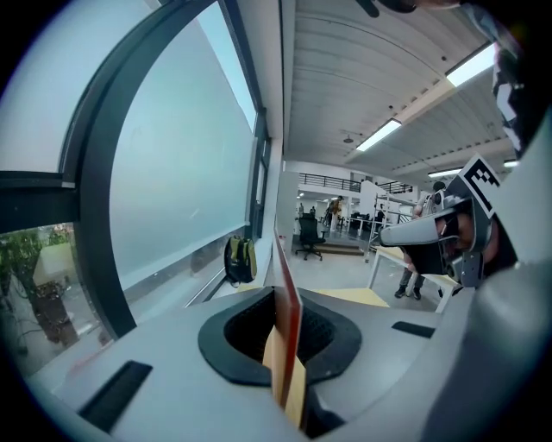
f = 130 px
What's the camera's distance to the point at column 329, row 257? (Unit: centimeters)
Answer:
Approx. 295.9 cm.
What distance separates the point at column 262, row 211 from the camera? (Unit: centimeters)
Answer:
Approx. 268.8 cm.
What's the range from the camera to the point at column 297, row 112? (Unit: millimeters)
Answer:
Approx. 1954 mm.
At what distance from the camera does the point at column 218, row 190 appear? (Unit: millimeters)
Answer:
Approx. 944 mm.
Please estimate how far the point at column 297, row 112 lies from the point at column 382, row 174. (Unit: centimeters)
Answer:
Approx. 356.6 cm.
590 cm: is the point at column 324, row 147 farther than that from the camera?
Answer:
No.
